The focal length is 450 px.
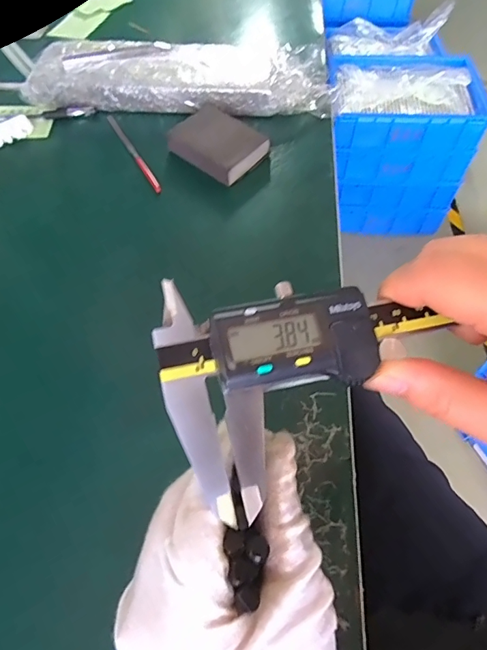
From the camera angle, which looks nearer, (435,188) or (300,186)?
(300,186)

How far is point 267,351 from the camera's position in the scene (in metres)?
0.159

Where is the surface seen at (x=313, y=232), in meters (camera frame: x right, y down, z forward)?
(0.072, -0.096, 0.464)

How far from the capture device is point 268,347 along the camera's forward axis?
160 mm

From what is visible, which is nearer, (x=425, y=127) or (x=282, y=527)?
(x=282, y=527)

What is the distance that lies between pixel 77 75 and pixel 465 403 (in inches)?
22.73

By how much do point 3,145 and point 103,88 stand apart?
5.40 inches

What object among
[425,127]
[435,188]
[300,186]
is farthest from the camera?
[435,188]

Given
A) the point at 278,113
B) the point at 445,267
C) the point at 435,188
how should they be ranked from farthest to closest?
the point at 435,188
the point at 278,113
the point at 445,267

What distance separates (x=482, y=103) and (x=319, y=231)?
0.932 meters

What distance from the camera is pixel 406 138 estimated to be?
1.138 meters

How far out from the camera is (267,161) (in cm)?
50.6

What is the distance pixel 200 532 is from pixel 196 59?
22.43 inches

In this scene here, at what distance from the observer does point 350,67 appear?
118.8 centimetres

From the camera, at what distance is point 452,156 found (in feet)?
3.791

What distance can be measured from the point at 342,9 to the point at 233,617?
67.06 inches

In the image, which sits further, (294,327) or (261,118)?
(261,118)

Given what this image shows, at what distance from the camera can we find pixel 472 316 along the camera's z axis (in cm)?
15.4

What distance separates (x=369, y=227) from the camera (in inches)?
52.18

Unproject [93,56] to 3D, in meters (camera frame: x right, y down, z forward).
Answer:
(-0.186, -0.333, 0.557)

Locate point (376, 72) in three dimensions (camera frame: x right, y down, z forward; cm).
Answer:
(35.2, -66.6, 118.2)

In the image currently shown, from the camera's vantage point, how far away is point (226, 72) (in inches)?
21.34

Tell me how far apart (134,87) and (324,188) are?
25.9cm
